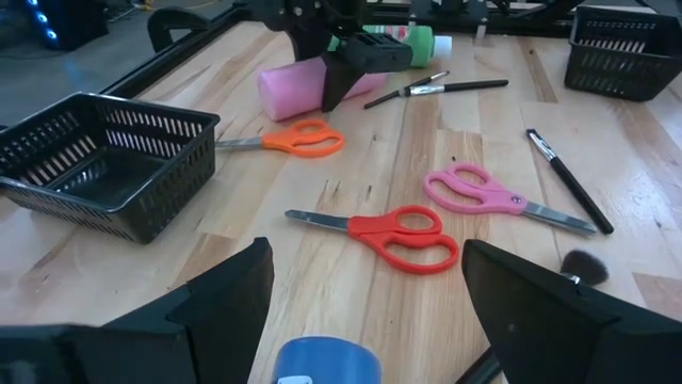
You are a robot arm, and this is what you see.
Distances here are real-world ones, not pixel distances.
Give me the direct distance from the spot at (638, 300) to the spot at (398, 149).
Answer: 20.3 centimeters.
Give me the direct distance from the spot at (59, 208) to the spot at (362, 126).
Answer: 25.8 centimeters.
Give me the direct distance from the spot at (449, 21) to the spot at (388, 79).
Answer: 19.4 centimeters.
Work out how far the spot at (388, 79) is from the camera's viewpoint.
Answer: 42.8 centimeters.
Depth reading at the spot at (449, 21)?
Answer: 53.1 centimeters.
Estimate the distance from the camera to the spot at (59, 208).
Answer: 23.1 centimeters.
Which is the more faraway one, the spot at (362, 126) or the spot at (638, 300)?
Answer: The spot at (362, 126).
